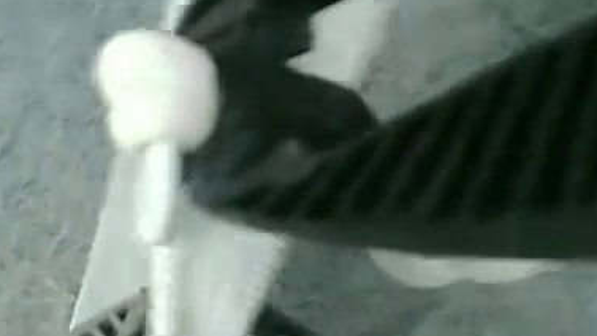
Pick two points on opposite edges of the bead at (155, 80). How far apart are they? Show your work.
True size ≈ 1.3 cm
Opposite edges: (154, 141), (157, 30)
Apparent size = sqrt((157 - 154)^2 + (141 - 30)^2) = 111 px
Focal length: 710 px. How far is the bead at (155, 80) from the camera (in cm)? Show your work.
Depth = focal length * true size / apparent size = 710 * 1.3 / 111 = 8.3 cm
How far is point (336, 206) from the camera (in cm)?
7.3
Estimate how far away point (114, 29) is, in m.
0.358
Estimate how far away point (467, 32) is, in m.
0.269
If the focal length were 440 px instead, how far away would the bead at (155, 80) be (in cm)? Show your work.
Depth = focal length * true size / apparent size = 440 * 1.3 / 111 = 5.2 cm
